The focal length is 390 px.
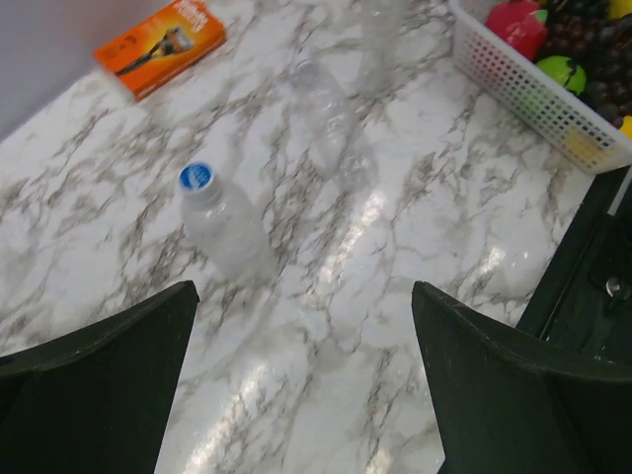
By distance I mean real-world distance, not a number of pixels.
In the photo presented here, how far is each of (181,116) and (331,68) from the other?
239mm

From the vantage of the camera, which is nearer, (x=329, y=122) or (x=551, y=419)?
(x=551, y=419)

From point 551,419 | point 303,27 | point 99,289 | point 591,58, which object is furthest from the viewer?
point 303,27

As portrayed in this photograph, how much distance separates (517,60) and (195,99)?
1.451 feet

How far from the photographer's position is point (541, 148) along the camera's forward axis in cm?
56.2

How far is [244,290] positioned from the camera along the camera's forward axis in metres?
0.478

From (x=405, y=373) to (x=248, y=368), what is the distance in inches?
7.22

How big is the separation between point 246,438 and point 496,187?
0.455 meters

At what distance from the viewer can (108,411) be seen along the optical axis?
8.9 centimetres

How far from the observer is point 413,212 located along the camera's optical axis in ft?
1.710

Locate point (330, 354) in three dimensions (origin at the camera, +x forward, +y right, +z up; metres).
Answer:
(0.457, 0.014, -0.133)

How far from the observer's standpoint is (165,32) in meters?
0.585

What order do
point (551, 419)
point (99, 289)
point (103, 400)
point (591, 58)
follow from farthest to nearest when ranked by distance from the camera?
point (591, 58) → point (99, 289) → point (103, 400) → point (551, 419)

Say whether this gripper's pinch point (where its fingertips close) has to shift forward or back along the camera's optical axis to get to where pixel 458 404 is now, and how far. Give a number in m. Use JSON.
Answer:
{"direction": "back", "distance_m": 0.047}

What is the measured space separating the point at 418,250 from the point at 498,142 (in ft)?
0.701

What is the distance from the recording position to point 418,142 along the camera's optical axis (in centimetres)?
55.8

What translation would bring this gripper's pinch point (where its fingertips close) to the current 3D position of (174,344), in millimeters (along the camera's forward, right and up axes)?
(-21, -42, -15)

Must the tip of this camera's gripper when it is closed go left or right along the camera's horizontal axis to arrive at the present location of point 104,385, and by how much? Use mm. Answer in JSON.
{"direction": "left", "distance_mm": 43}

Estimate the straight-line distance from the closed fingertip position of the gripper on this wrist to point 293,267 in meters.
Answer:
0.342

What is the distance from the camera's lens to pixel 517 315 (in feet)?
1.573

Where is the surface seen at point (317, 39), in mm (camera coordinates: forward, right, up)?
(617, -2, 324)

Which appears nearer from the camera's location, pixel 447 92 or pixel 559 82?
pixel 559 82

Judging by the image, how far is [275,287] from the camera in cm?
48.1

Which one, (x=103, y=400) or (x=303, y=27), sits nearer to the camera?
(x=103, y=400)

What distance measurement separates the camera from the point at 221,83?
0.582m

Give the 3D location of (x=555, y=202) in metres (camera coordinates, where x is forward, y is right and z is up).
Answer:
(0.533, 0.329, 0.054)

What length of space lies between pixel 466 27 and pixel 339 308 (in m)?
0.413
